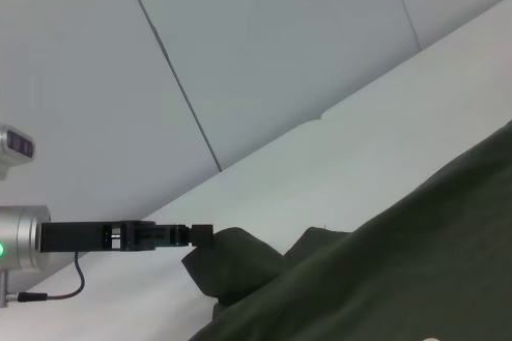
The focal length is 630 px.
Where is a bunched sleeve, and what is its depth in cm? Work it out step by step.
Location: (236, 259)
Endpoints: (200, 288), (264, 242)
Apparent span = √((264 - 200)² + (288 - 242)²) = 79 px
Physical span ≈ 7.6 cm
Depth = focal length · physical span / apparent span = 630 · 7.6 / 79 = 60.6 cm
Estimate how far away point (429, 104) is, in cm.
78.1
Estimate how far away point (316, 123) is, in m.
0.901
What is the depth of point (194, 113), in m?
0.890
